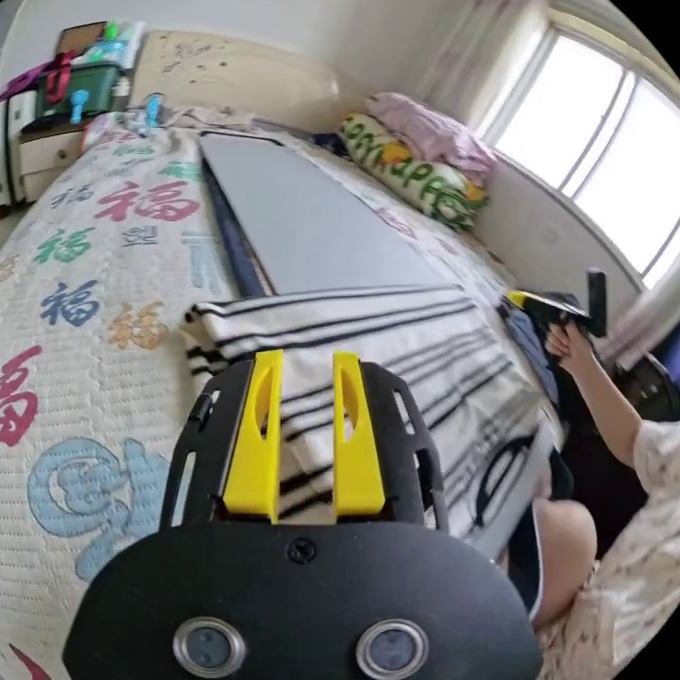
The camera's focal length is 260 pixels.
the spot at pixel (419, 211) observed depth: 158.1 cm
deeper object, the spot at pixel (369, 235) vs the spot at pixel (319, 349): the spot at pixel (369, 235)
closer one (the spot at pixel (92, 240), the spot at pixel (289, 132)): the spot at pixel (92, 240)
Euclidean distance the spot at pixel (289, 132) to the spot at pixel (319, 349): 241.2 cm
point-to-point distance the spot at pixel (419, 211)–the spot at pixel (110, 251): 171.4 cm
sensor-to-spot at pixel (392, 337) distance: 44.1 cm
